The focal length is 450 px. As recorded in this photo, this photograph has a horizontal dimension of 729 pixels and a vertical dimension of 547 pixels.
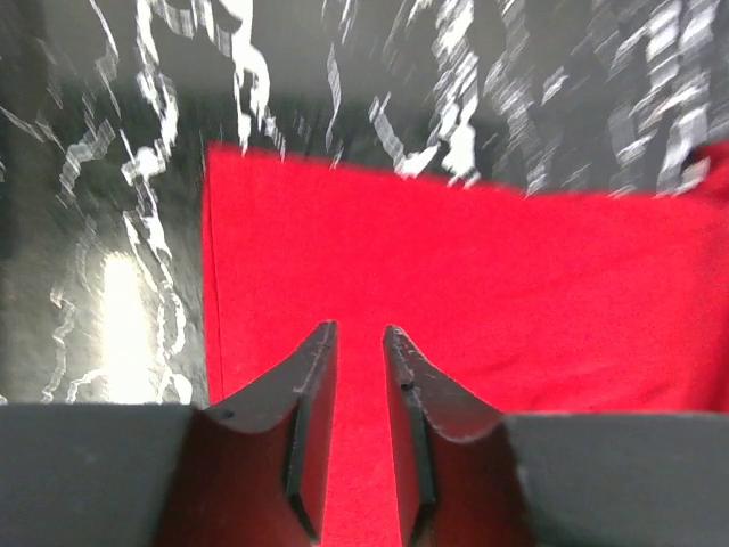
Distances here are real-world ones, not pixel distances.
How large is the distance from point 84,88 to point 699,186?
0.46 meters

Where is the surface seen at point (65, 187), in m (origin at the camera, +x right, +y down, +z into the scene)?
(-0.164, -0.049, 0.239)

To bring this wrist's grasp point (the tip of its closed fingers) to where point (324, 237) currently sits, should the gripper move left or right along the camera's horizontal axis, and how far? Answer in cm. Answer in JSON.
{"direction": "left", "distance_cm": 2.5}

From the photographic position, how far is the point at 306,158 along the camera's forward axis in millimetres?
275

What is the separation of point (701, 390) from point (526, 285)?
9.09 inches

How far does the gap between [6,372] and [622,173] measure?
17.35 inches

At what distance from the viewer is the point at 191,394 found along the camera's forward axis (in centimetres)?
28.2

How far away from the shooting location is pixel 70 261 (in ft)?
0.81

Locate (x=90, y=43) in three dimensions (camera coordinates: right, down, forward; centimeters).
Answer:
(-14.4, -12.2, 23.0)

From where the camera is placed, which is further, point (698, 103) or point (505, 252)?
point (698, 103)

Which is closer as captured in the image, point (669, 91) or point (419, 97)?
point (419, 97)

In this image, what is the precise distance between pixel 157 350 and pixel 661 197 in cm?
39.9

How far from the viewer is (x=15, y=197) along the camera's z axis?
9.19 inches

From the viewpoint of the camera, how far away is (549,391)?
0.37m

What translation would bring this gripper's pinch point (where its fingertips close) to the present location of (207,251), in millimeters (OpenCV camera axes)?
(-94, -35, 119)

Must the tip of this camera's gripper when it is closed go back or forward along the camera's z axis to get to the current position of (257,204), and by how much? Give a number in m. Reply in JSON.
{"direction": "forward", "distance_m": 0.122}

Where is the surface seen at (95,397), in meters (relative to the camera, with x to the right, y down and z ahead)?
(-0.164, 0.072, 0.265)

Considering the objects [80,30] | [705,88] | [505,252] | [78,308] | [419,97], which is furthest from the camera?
[705,88]

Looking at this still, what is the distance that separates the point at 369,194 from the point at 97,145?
15.8cm

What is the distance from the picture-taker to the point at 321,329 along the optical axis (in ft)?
0.44

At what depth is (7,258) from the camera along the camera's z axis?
0.780 feet

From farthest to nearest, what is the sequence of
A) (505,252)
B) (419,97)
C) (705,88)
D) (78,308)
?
(705,88) → (505,252) → (419,97) → (78,308)

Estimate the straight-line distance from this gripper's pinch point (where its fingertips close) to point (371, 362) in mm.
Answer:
170

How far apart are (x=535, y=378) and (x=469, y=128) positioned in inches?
8.06

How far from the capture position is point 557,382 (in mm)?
369

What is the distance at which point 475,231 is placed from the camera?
319 millimetres

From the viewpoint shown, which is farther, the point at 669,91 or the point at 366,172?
the point at 669,91
